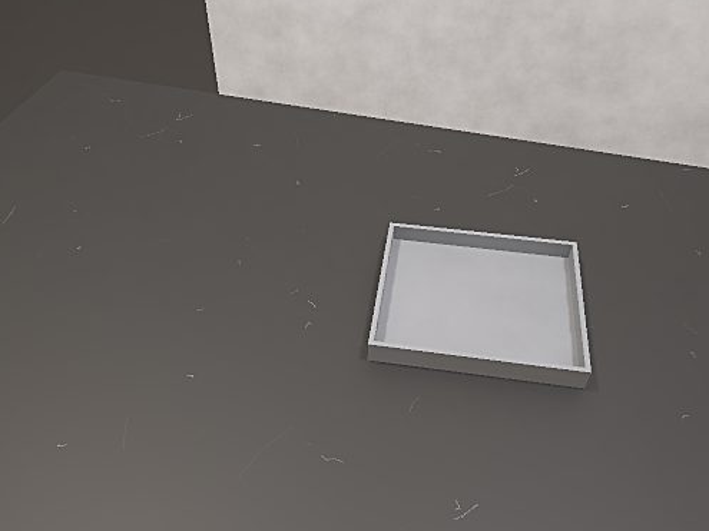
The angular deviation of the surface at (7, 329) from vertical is 90°.
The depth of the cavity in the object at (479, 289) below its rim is 0.5in.
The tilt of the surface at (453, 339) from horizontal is 0°.
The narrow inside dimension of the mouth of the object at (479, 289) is 3.9in.
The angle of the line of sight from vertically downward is 46°.
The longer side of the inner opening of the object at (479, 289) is 4.5in.
